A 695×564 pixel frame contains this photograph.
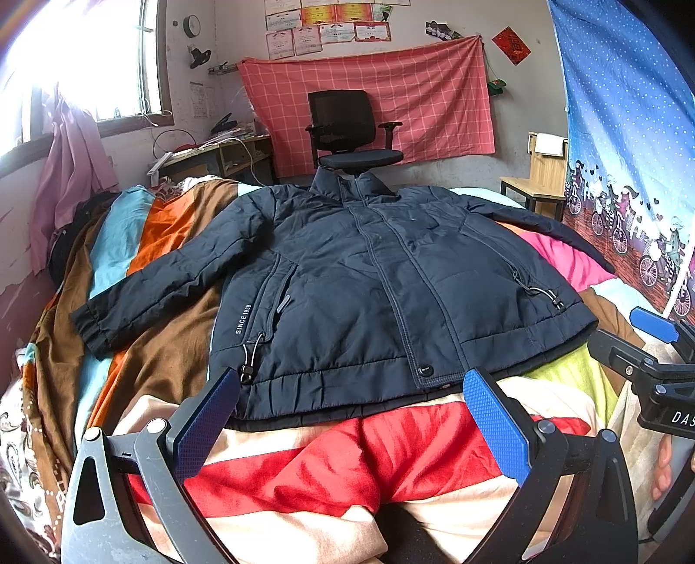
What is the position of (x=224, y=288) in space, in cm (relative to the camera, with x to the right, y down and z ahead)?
(-18.2, -0.4, 36.0)

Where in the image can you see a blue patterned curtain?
(630, 152)

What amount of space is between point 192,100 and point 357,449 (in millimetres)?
1883

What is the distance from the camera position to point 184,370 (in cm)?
26.6

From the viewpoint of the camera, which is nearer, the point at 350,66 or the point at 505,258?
the point at 505,258

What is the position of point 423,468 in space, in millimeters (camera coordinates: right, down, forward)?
(61, 144, 175)

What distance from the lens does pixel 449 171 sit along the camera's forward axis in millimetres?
1918

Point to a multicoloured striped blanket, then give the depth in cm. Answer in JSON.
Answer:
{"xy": [348, 456], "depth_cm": 18.2}

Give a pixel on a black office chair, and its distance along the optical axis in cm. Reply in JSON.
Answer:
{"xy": [352, 130], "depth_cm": 159.9}

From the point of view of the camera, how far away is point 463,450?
0.18 metres

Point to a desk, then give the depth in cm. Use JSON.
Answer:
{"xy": [217, 161], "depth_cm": 88.9}

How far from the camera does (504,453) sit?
0.06 metres

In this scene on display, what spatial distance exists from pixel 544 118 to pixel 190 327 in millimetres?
2841

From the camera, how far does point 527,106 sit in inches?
59.12

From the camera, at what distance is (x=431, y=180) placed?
197.0cm

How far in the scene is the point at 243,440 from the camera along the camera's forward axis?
201mm

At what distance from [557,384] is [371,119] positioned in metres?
1.91

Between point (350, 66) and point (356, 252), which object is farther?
point (350, 66)

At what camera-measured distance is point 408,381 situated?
0.23m

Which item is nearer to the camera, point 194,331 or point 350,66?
point 194,331

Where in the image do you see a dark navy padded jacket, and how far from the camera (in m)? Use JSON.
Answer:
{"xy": [369, 282], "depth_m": 0.314}

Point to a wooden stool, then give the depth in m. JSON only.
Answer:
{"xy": [539, 182], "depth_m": 1.183}

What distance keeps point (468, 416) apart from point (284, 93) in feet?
6.91
